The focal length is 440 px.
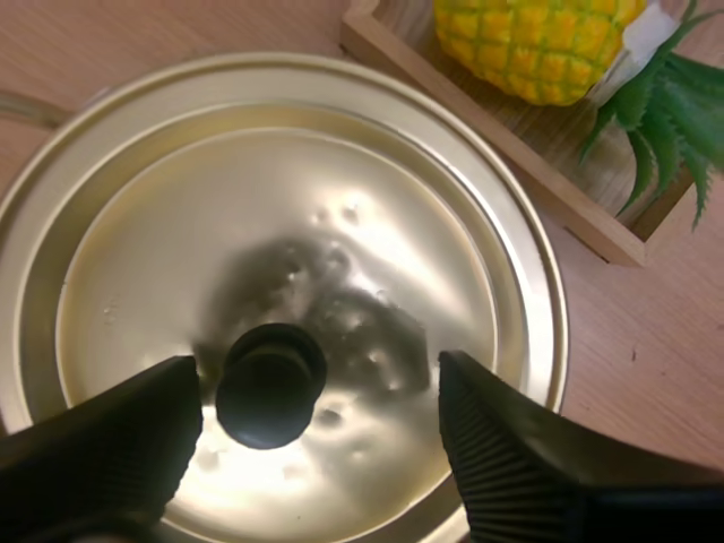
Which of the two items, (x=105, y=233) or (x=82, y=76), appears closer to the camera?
(x=105, y=233)

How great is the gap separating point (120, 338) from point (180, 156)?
0.191ft

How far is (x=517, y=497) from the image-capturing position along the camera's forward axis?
73 mm

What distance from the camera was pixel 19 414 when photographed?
122mm

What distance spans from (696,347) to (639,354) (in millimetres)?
29

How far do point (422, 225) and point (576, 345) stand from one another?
12.9cm

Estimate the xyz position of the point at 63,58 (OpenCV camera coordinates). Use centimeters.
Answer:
(-12.6, -8.7, 17.9)

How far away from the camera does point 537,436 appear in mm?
71

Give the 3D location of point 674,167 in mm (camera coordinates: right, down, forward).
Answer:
(106, -36, 151)

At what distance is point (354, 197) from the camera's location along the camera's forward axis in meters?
0.130

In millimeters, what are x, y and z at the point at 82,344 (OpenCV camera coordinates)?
(-87, 22, 132)

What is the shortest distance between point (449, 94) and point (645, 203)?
10.2 cm

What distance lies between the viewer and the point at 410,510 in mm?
144

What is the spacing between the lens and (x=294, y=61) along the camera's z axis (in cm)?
11.6

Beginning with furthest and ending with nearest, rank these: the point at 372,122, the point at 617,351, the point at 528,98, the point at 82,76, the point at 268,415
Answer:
the point at 617,351 → the point at 82,76 → the point at 528,98 → the point at 372,122 → the point at 268,415

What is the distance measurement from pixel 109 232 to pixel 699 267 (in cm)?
25.2

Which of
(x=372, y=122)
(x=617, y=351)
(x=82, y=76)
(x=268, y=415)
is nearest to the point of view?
(x=268, y=415)

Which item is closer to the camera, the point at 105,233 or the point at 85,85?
the point at 105,233

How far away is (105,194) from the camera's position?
12.4cm

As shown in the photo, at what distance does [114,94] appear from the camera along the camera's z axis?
114mm

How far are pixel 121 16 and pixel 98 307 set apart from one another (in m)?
0.126

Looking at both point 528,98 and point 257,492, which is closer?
point 257,492

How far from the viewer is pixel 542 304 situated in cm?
13.1
